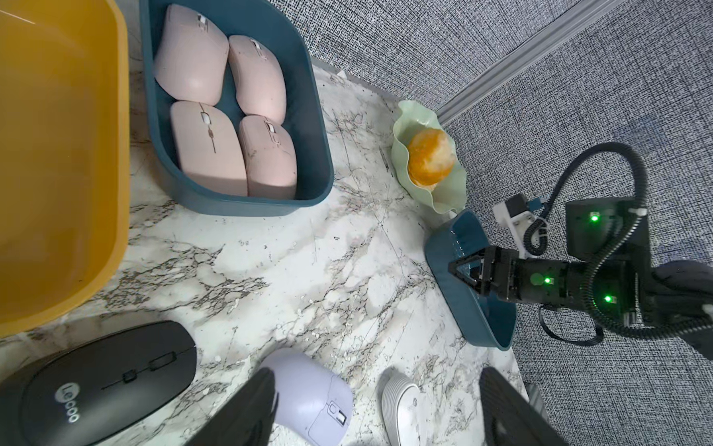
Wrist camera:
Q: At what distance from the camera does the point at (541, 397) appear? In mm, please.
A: Somewhere near 629 millimeters.
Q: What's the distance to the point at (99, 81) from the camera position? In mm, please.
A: The point at (99, 81) sits about 231 millimeters away.
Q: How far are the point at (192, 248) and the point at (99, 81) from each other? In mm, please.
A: About 143 millimeters apart.
